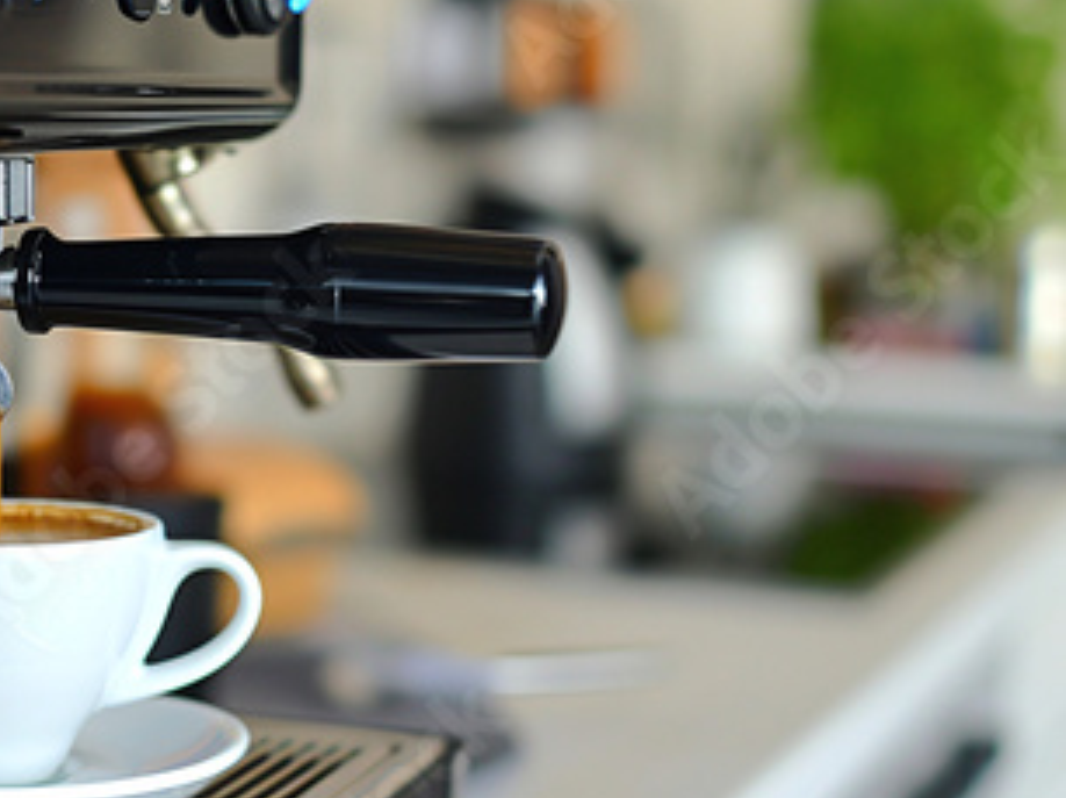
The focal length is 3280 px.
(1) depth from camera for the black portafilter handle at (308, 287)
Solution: 740 mm
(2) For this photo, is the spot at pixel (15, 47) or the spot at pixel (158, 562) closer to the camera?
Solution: the spot at pixel (15, 47)
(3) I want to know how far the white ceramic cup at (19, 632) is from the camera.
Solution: 797 mm
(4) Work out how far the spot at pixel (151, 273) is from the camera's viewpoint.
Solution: 759 mm
